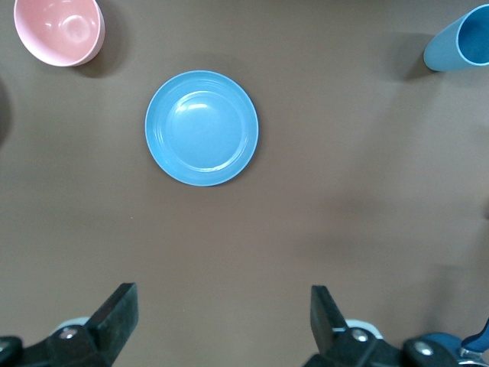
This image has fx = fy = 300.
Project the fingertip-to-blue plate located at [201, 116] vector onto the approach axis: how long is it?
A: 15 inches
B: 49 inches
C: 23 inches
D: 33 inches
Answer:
A
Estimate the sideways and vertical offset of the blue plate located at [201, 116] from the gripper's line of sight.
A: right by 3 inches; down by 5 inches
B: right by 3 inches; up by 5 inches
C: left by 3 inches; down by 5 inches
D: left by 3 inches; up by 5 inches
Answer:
D
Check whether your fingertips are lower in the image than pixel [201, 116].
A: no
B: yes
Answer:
B
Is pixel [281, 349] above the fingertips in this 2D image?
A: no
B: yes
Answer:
A
